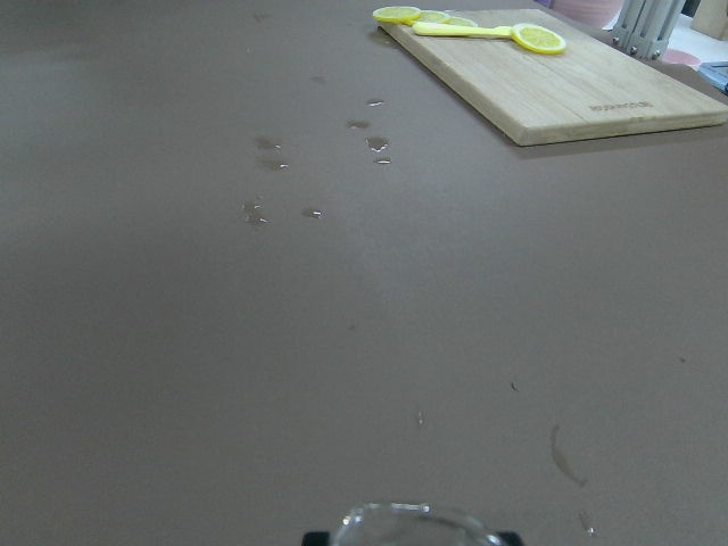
Prompt: Estimate the camera's range to point 240,361. [centimetres]
Response: 24.4cm

Prompt: what is distance of point 636,303 to the camera
[centimetres]
Response: 29.9cm

Prompt: At what distance from the camera does point 668,436 appear? [centimetres]
Response: 23.3cm

Prompt: At what distance from the camera does point 61,321 appear? [centimetres]
Response: 25.3cm

Prompt: How far is point 240,361 from point 465,182? [centimetres]
Response: 22.0cm

Prompt: How long would a straight line from point 154,506 to point 668,436 be? [centimetres]
Response: 21.5cm

